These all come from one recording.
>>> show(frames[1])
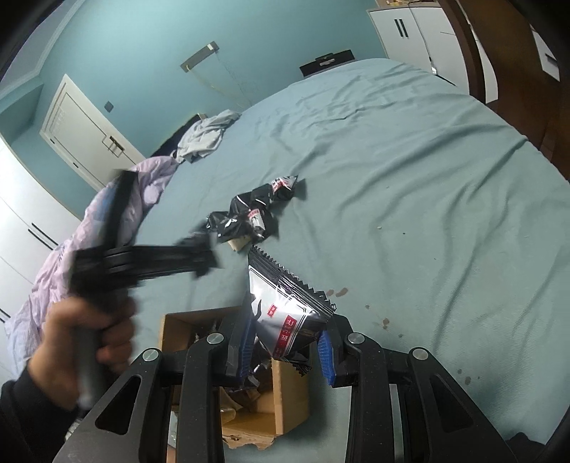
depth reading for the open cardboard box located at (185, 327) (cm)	27.6
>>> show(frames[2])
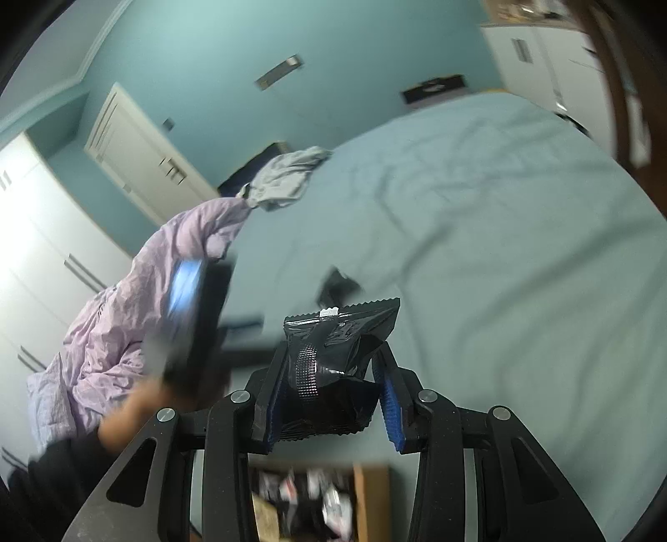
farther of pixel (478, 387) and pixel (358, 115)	pixel (358, 115)
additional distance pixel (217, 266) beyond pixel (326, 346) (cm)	10.2
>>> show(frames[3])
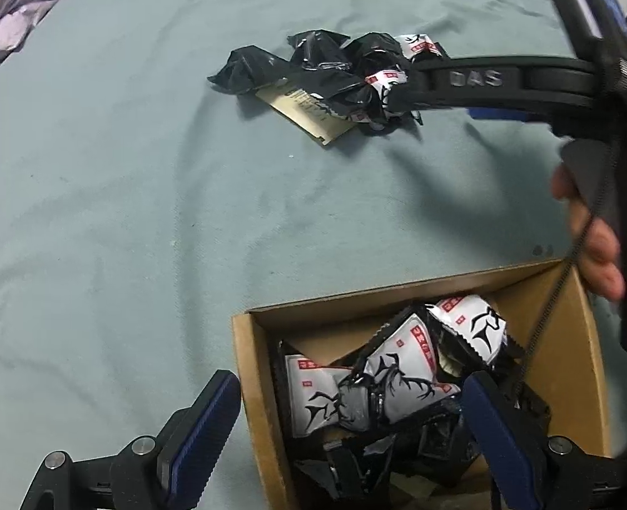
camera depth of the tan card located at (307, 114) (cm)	24.6
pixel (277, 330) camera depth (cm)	17.1
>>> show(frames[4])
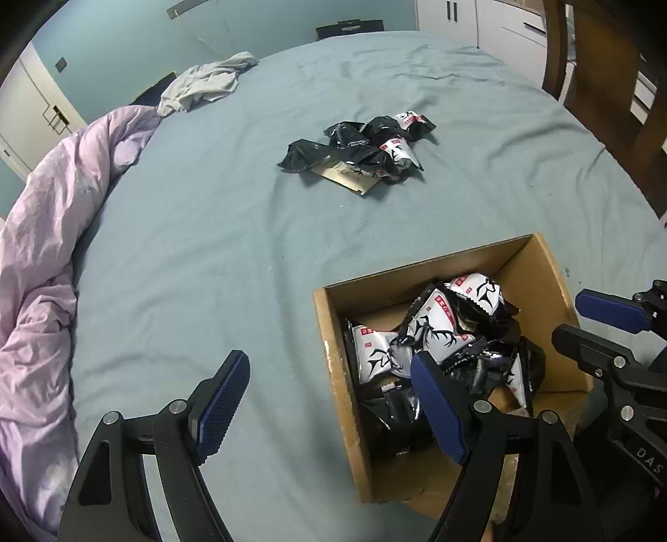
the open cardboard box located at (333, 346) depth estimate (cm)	13.5
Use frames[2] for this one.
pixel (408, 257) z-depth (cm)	35.4
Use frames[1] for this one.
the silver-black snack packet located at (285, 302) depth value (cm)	9.5
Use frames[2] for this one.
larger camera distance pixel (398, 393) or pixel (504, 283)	pixel (504, 283)
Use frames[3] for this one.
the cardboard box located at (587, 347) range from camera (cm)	13.3
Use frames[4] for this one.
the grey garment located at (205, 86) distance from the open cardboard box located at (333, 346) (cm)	71.2
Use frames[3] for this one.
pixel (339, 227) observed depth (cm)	22.1
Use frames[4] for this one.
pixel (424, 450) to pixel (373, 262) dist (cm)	16.8
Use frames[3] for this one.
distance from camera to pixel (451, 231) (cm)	22.3
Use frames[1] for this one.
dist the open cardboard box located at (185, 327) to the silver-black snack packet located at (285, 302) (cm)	25.0
